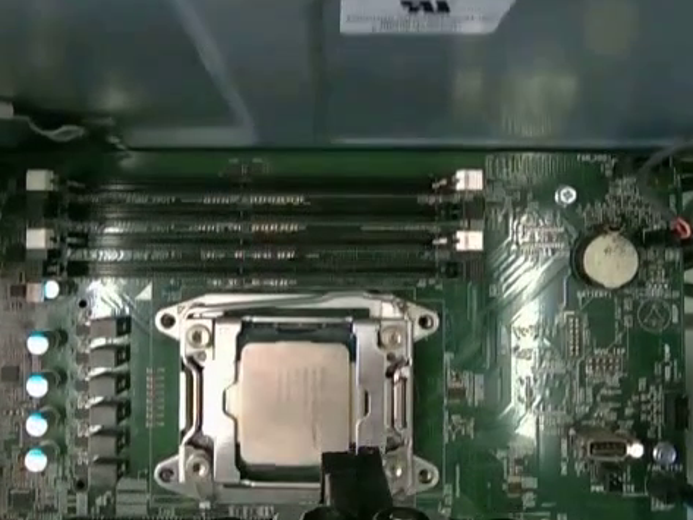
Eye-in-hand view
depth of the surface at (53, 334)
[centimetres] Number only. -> 20.7
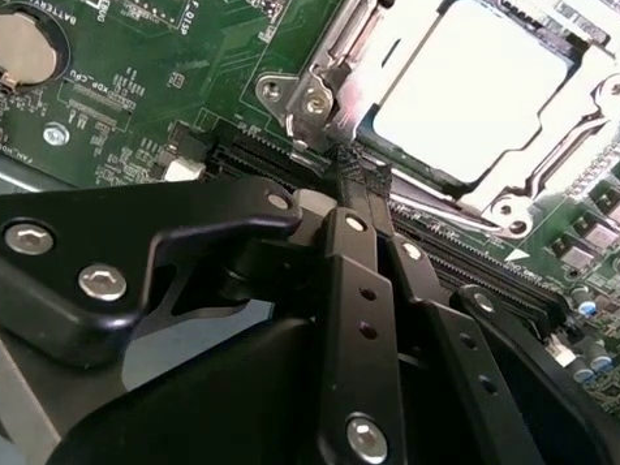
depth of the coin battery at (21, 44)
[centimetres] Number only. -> 13.9
